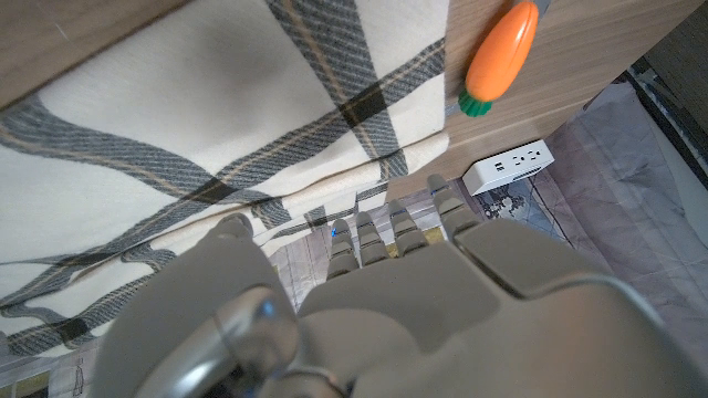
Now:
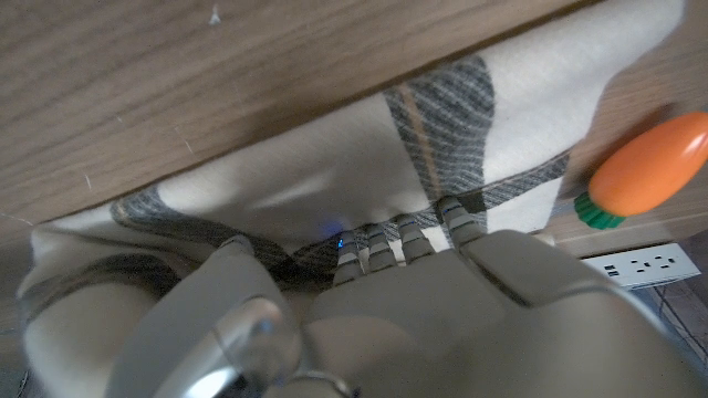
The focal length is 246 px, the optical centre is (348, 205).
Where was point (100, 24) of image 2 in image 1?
out of view
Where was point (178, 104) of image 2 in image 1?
out of view
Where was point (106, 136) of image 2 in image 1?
out of view
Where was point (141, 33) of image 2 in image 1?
out of view
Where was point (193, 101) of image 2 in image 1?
out of view
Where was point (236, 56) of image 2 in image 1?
out of view
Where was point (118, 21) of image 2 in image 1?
out of view
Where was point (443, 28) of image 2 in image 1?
out of view
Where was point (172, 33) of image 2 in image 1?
out of view
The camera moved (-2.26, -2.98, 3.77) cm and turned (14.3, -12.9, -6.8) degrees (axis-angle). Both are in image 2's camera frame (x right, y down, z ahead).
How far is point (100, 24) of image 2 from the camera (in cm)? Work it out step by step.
In image 1: out of view, so can't triangulate
Depth ≈ 7.0 cm
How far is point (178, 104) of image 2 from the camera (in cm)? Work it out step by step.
In image 1: out of view, so can't triangulate
Depth ≈ 9.1 cm
